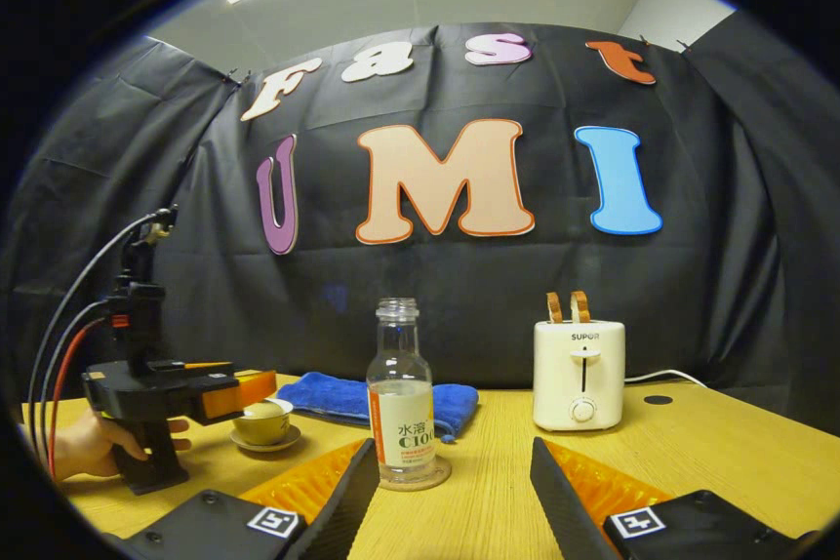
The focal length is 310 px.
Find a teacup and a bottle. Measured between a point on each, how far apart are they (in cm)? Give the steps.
Teacup: at (262, 423), depth ≈ 29.2 cm
Bottle: at (401, 400), depth ≈ 27.4 cm
Gap in the image plane ≈ 18.8 cm
Depth gap = 29.2 - 27.4 = 1.8 cm
Straight-line distance = sqrt(gap in the image plane^2 + depth gap^2) = sqrt(18.8^2 + 1.8^2) = 18.9 cm
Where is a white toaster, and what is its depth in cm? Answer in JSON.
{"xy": [579, 375], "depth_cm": 39.1}
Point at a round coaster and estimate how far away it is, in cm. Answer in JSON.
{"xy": [433, 479], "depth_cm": 29.0}
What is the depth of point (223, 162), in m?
0.62
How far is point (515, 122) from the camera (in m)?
0.60
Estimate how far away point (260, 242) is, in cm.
67.6
